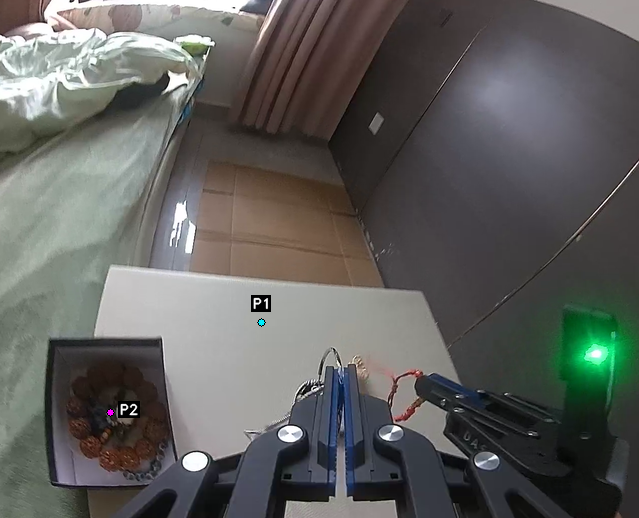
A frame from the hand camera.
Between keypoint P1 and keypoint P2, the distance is 191 mm.
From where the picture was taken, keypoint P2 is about 185 mm away.
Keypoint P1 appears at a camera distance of 336 mm.
